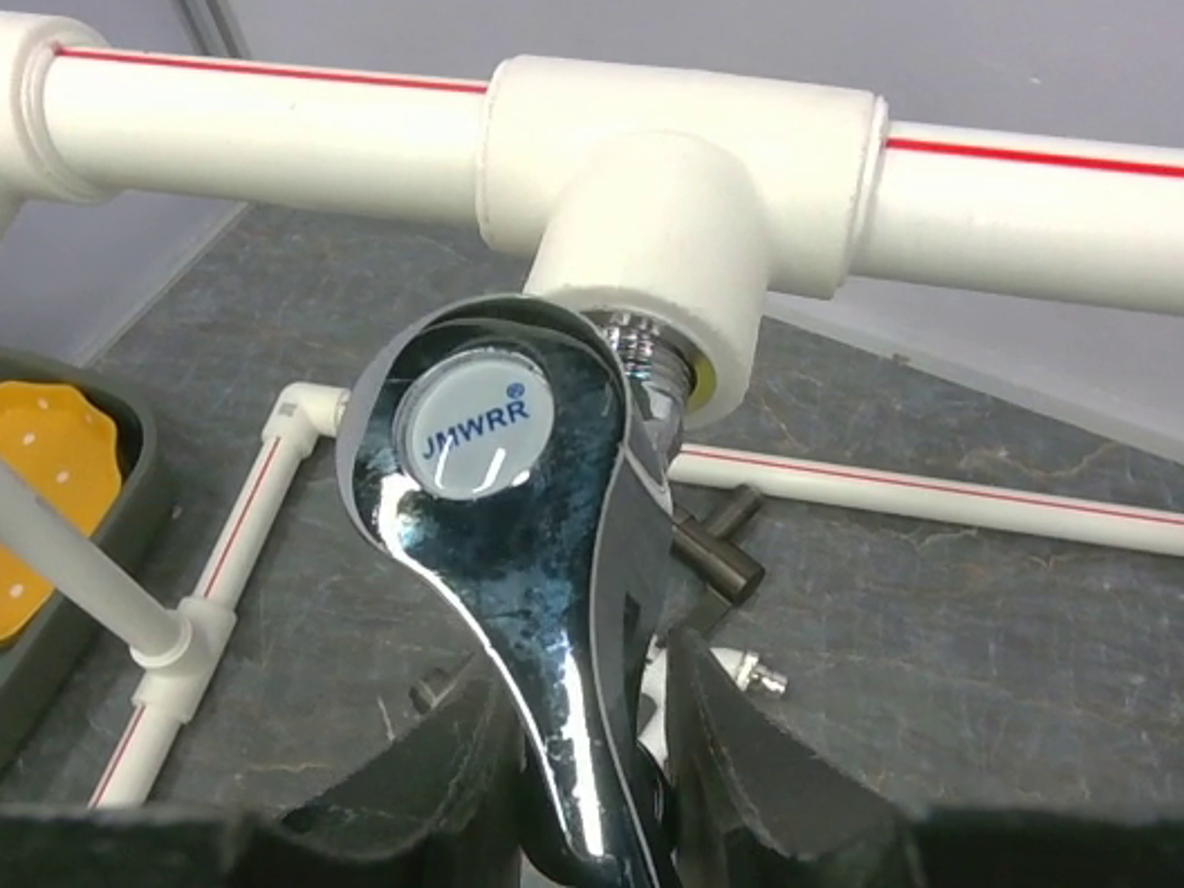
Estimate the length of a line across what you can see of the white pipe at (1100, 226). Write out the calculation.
True size ~ 2.4 cm
Edge pixels: (1093, 303), (1109, 145)
Size in the image = sqrt((1109 - 1093)**2 + (303 - 145)**2) = 159 px
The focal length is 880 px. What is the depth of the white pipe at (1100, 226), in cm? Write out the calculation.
Depth = focal length * true size / size in the image = 880 * 2.4 / 159 = 13.3 cm
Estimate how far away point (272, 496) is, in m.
0.56
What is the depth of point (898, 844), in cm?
4.0
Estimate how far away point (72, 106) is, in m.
0.16
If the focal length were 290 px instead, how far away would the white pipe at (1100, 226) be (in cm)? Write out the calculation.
Depth = focal length * true size / size in the image = 290 * 2.4 / 159 = 4.4 cm
